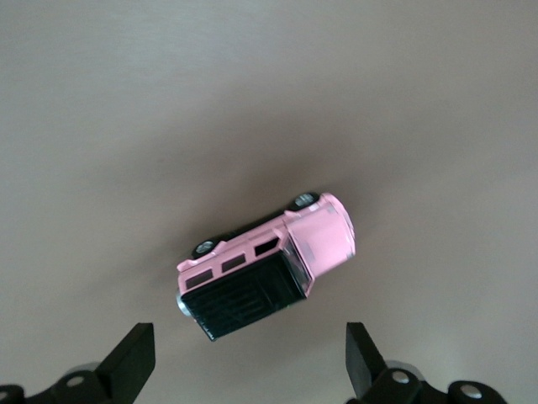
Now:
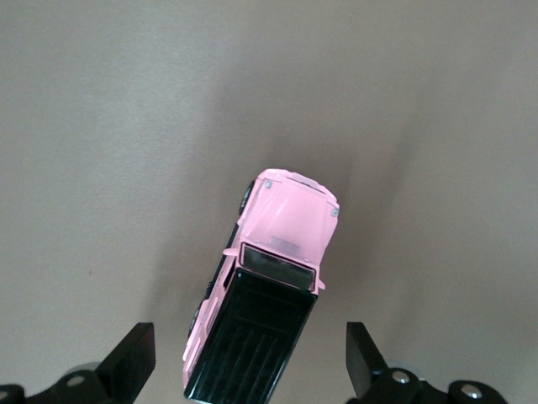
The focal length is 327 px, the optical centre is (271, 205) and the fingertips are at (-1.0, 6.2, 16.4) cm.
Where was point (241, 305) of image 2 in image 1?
[263, 272]
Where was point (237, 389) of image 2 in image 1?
[216, 316]
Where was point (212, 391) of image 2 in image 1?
[200, 307]
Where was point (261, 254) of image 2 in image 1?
[293, 249]
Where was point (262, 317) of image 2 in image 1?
[268, 288]
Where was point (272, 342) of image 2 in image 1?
[260, 306]
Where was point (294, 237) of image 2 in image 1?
[316, 252]
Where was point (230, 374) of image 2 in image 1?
[220, 305]
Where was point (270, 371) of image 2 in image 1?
[244, 321]
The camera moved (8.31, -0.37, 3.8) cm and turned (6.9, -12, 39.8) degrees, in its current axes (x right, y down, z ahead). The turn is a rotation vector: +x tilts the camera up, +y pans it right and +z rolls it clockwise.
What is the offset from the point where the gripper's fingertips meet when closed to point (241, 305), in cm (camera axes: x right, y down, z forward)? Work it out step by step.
In image 1: (263, 272)
Lens distortion: small
Corrected for the turn = (263, 272) rotated by (-6.9, 12, -39.8) degrees = (389, 279)
Shift in x = 389 - 241 = 148 px
Pixels from centre = 389 - 271 = 118 px
Depth = (focal length * move right - pixels from centre * move ahead) / shift = (327 * 8.31 - 118 * 3.8) / 148 = (2717.37 - 448.4) / 148 = 2268.97 / 148 = 15.3 cm
Right of the camera = (x - centre x) * depth / focal length = (241 - 271) * 15.3 / 327 = -1.4 cm
Down from the camera = (y - centre y) * depth / focal length = (305 - 205) * 15.3 / 327 = 4.7 cm
Offset = (right, down, depth) - fingertips = (-1.4, 4.7, 15.3) - (-1.0, 6.2, 16.4) = (-0.4, -1.5, -1.1) cm
Between the fingers? maybe
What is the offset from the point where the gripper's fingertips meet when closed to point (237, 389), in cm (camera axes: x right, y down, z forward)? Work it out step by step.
In image 1: (216, 316)
Lens distortion: small
Corrected for the turn = (216, 316) rotated by (-6.9, 12, -39.8) degrees = (381, 347)
Shift in x = 381 - 237 = 144 px
Pixels from centre = 381 - 271 = 110 px
Depth = (focal length * move right - pixels from centre * move ahead) / shift = (327 * 8.31 - 110 * 3.8) / 144 = (2717.37 - 418) / 144 = 2299.37 / 144 = 16.0 cm
Right of the camera = (x - centre x) * depth / focal length = (237 - 271) * 16.0 / 327 = -1.7 cm
Down from the camera = (y - centre y) * depth / focal length = (389 - 205) * 16.0 / 327 = 9.0 cm
Offset = (right, down, depth) - fingertips = (-1.7, 9.0, 16.0) - (-1.0, 6.2, 16.4) = (-0.7, 2.8, -0.4) cm
Between the fingers? no
